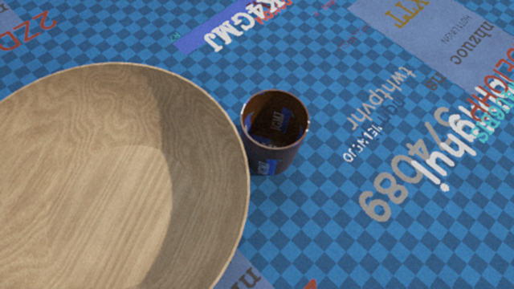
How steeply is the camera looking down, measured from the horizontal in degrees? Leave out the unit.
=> 64
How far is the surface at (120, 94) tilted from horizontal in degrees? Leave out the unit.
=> 58
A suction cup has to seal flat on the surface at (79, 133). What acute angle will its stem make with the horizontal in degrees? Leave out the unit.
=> 45
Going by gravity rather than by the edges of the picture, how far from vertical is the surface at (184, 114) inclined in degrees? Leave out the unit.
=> 34
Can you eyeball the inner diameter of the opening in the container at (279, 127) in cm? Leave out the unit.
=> 5.0
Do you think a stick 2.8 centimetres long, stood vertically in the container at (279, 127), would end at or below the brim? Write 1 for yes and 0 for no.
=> 1
